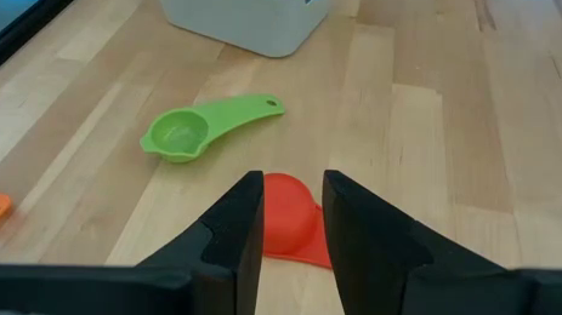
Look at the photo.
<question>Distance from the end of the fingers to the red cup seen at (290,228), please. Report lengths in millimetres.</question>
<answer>169 millimetres</answer>
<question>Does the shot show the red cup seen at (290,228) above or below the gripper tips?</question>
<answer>below</answer>
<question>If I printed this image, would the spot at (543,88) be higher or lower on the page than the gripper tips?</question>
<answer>higher</answer>
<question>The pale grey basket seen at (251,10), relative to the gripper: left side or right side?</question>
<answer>left</answer>
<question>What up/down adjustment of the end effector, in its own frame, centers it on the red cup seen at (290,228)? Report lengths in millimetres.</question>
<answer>down: 108 millimetres</answer>
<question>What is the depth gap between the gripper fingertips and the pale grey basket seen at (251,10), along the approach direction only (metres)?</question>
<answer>0.310 metres</answer>
